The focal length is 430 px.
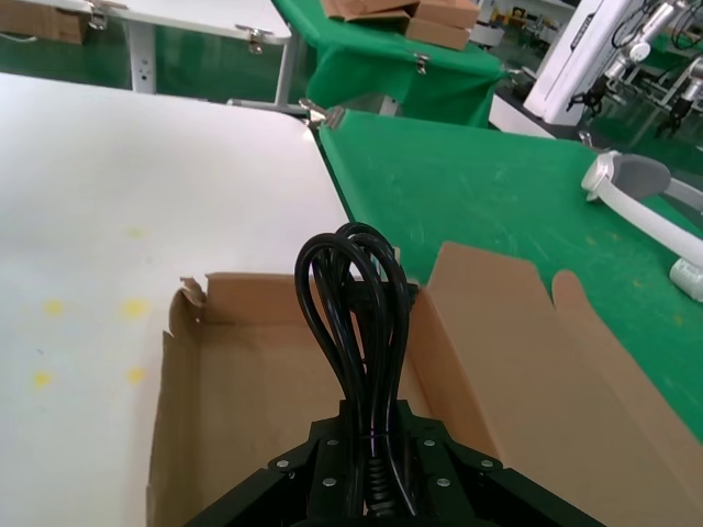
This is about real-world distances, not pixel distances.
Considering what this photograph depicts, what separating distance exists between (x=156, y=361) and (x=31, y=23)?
237.1cm

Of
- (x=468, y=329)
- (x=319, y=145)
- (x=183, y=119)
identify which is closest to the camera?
(x=468, y=329)

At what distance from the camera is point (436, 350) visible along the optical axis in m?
0.346

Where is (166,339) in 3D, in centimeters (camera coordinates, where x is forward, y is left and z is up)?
(26.9, 11.7, -4.7)

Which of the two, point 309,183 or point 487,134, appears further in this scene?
point 487,134

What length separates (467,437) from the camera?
0.301 meters

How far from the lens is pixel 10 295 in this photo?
308mm

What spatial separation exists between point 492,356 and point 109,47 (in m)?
2.477

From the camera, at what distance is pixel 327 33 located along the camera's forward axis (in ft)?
3.537

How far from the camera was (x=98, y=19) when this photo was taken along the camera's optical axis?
2.374 ft

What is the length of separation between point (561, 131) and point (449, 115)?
63.18 inches

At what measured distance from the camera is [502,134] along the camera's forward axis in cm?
81.8

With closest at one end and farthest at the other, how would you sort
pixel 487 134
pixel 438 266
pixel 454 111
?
pixel 438 266, pixel 487 134, pixel 454 111

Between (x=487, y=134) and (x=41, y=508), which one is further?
(x=487, y=134)

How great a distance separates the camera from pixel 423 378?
0.356 m

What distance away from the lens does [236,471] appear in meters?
0.266

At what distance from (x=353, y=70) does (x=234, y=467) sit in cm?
109.5

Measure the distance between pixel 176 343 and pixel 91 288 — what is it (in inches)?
4.19

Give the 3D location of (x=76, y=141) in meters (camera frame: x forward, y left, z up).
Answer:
(0.455, 0.296, 0.133)

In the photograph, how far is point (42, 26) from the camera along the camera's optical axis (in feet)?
6.350

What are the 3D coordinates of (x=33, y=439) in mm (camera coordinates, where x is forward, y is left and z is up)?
(248, 187, -102)

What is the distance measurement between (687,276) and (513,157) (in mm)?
325

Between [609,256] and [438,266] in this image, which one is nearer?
[438,266]
